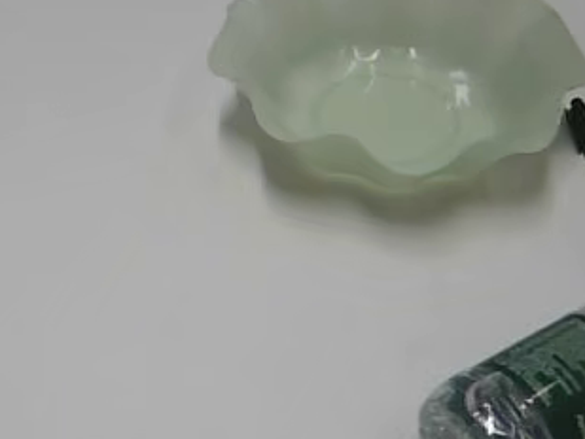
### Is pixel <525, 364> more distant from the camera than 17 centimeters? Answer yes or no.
yes

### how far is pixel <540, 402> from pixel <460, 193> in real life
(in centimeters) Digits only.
19.3

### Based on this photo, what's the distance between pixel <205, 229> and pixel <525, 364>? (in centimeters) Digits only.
20.0

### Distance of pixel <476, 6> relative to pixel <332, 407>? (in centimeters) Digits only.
30.9

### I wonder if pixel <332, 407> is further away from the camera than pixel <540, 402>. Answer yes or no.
yes

